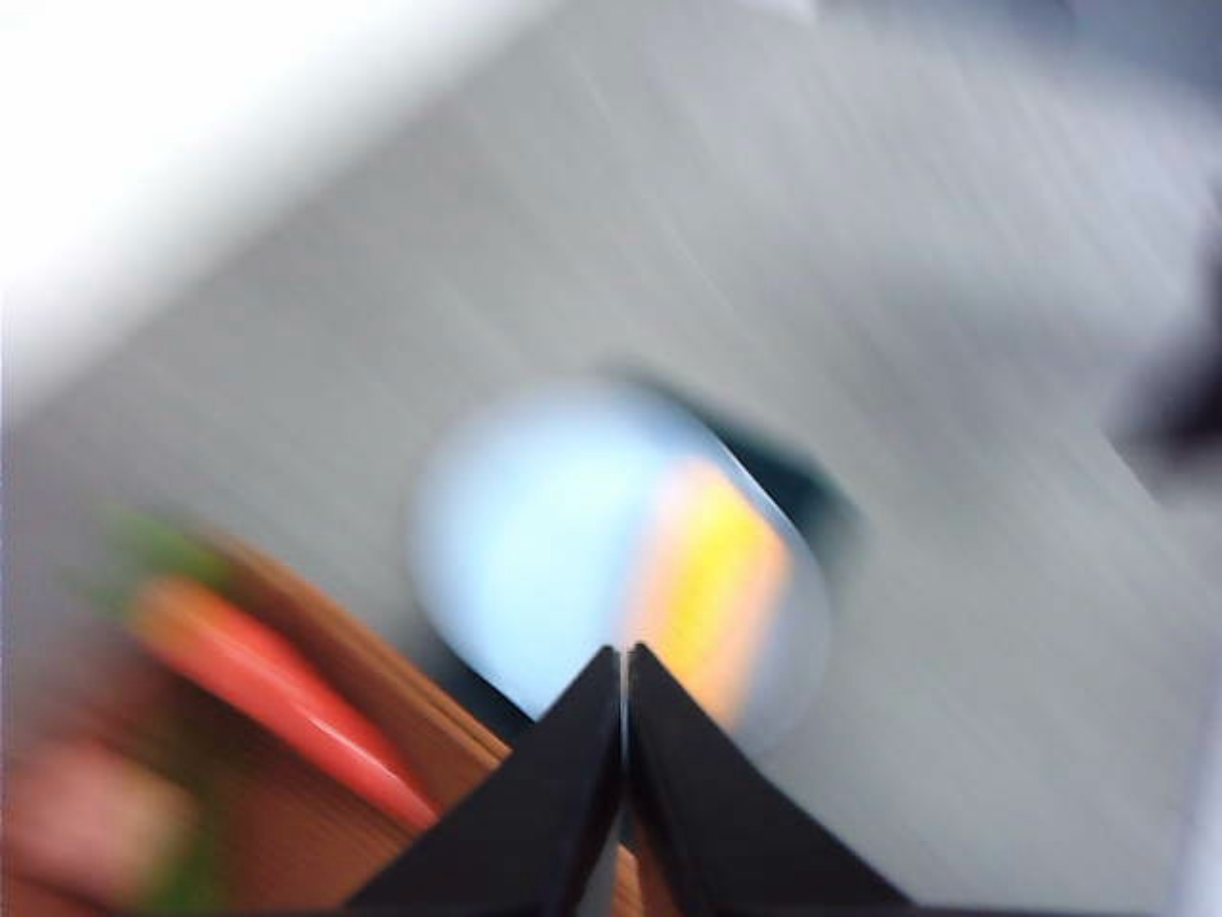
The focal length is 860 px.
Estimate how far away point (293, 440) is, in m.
0.56
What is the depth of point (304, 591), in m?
0.43
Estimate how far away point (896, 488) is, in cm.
54.8
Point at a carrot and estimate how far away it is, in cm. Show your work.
Pixel: (205, 639)
Opposite edges: (135, 591), (416, 780)
Size in the image = sqrt((416 - 135)^2 + (780 - 591)^2) = 339 px
Actual size: about 16.3 cm
Distance = focal length * actual size / size in the image = 860 * 16.3 / 339 = 41.4 cm
